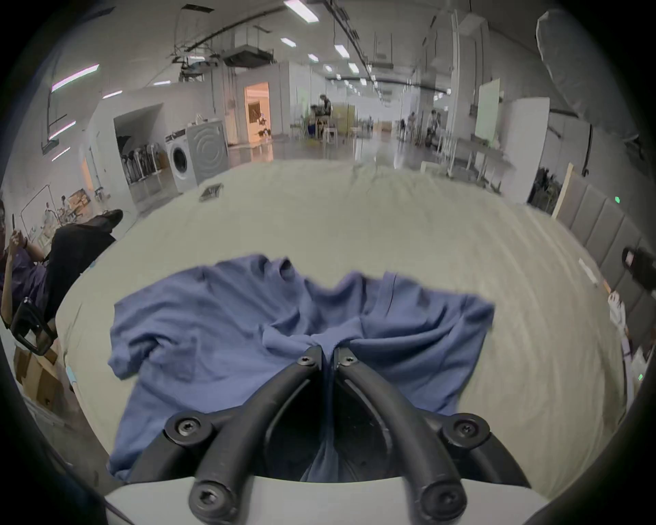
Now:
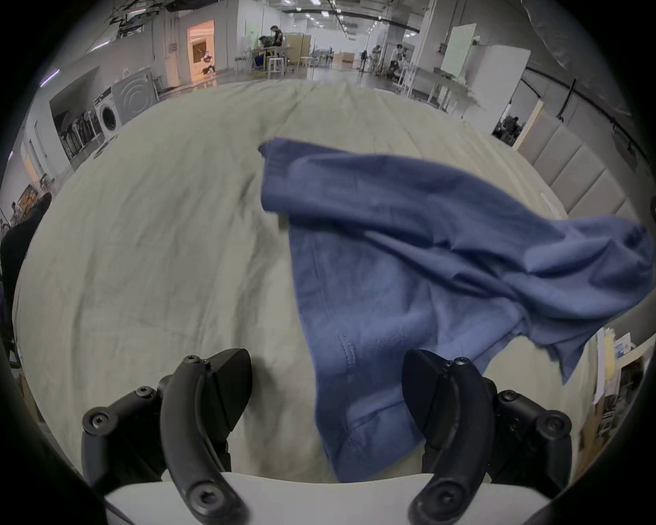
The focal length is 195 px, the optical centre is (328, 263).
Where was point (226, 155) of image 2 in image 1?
[426, 265]
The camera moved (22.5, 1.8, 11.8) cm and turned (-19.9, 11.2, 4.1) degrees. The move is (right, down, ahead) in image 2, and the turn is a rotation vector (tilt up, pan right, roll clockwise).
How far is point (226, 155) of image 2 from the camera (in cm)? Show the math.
Match in image 1: (426, 265)
Lens distortion: too large to triangulate
Depth: about 19.2 cm
